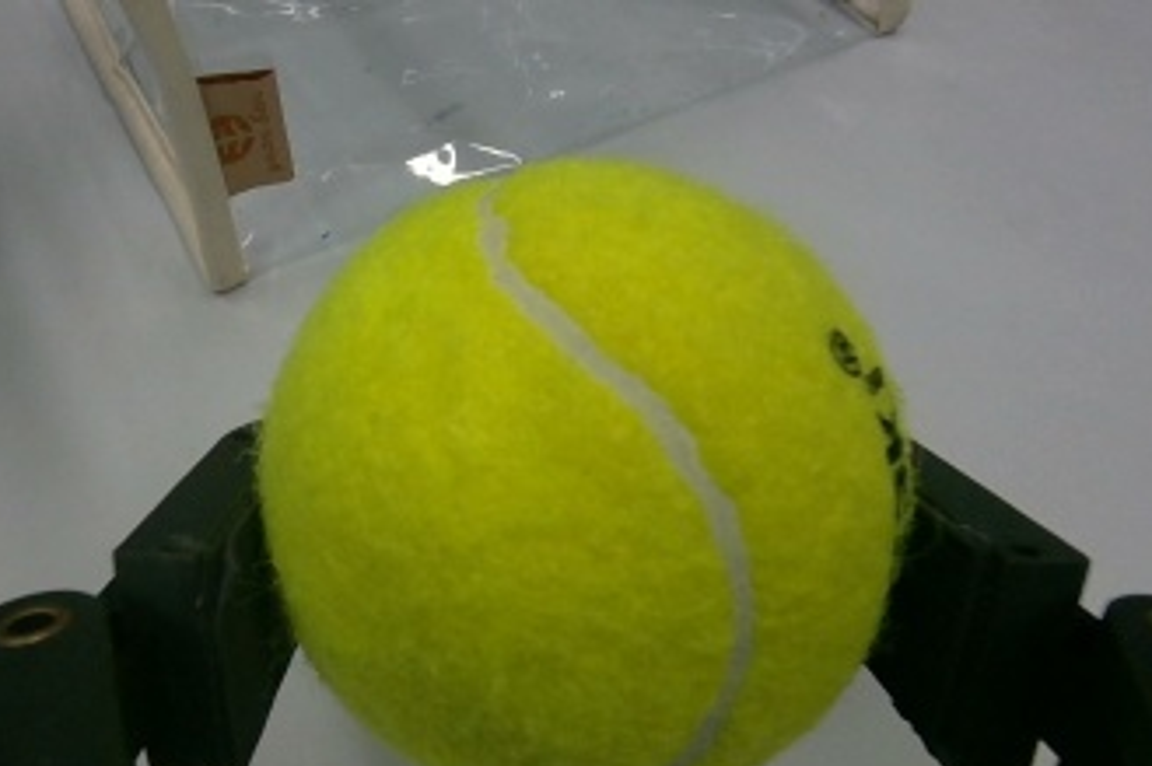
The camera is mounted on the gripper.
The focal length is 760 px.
Relative to the small brown label seen at [243, 96], where is the tennis ball seen at [586, 494] along the camera's left/right, up/down and forward/back axes? 63 mm right / 78 mm down / 116 mm back
Would the small brown label be narrow enough to fit between fingers spread 30 mm apart? yes
